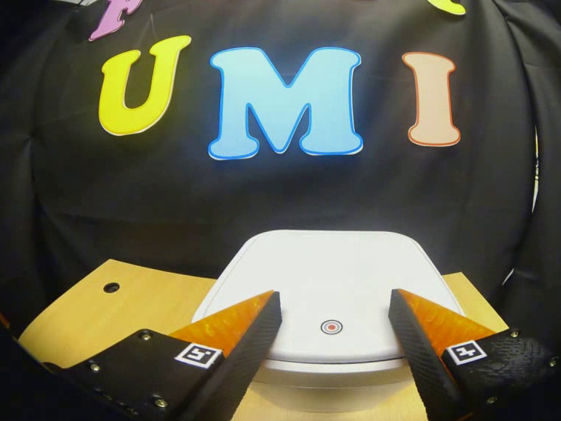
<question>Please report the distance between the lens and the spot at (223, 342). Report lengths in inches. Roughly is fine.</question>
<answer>4 inches</answer>
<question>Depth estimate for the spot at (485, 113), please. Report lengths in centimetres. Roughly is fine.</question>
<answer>40 centimetres</answer>
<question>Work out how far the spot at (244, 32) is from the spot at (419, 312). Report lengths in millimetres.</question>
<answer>642 millimetres</answer>
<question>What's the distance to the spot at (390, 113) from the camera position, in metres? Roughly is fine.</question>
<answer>0.44 metres</answer>
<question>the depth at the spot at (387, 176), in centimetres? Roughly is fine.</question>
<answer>50 centimetres</answer>
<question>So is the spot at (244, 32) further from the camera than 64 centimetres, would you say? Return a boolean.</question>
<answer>False</answer>
